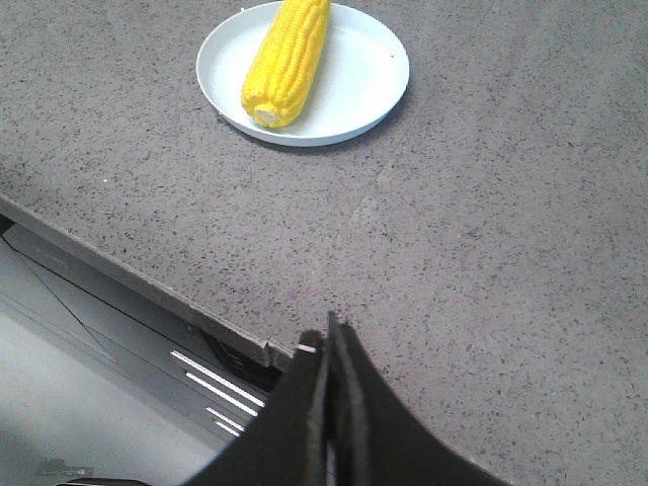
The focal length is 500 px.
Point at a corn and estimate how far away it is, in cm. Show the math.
Position in the image: (277, 83)
Edge pixels: (261, 48), (315, 70)
Apparent span = √((315 - 261)² + (70 - 48)²) = 58 px
Real span ≈ 4.7 cm
Distance from the camera = focal length × real span / apparent span = 500 × 4.7 / 58 = 40.5 cm
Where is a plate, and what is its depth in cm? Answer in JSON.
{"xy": [362, 71], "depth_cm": 45.9}
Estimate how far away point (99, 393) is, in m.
1.10
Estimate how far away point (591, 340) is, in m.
0.32
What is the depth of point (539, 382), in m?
0.31
